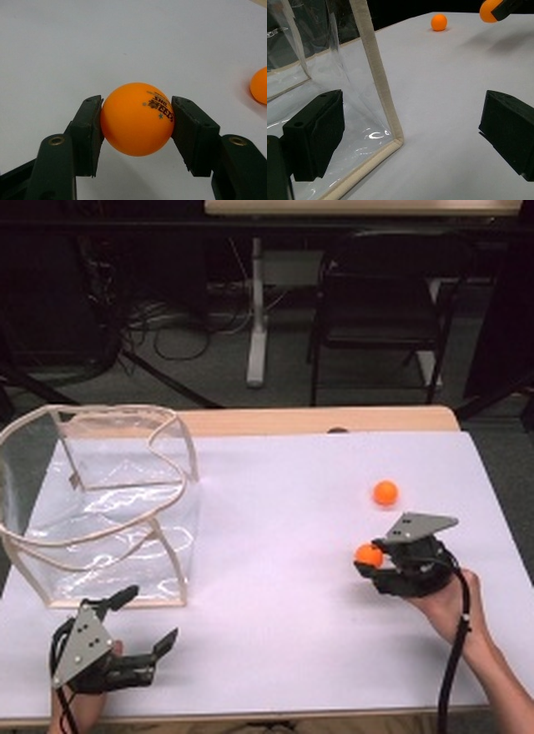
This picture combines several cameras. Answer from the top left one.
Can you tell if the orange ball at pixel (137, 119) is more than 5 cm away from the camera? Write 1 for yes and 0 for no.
1
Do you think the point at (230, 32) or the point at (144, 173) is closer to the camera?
the point at (144, 173)
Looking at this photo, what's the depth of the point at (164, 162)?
15 cm
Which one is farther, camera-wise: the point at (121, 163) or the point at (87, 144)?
the point at (121, 163)
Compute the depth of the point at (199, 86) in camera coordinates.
20 cm
